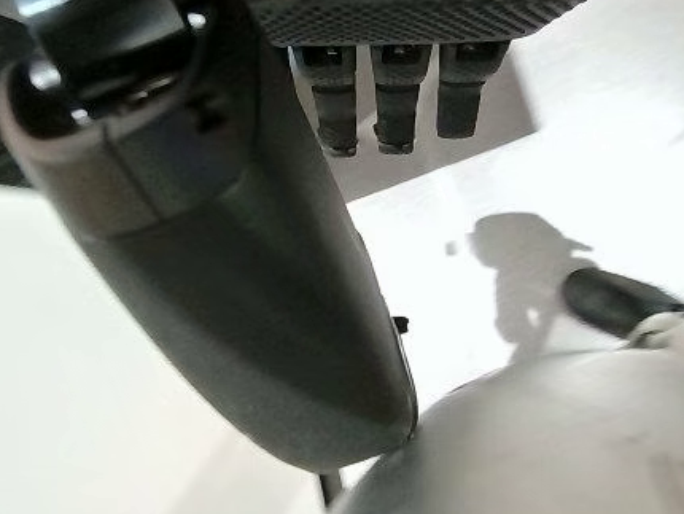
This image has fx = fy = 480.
more remote of point column 678, row 432 and point column 481, row 250 - point column 481, row 250
closer one (point column 629, row 241, point column 373, row 330) - point column 373, row 330
nearer the camera, point column 314, row 363 or point column 586, row 274 - point column 314, row 363
range to point column 610, row 419 - 109 mm
straight-line distance point column 314, row 363 to point column 586, row 274 - 575 mm
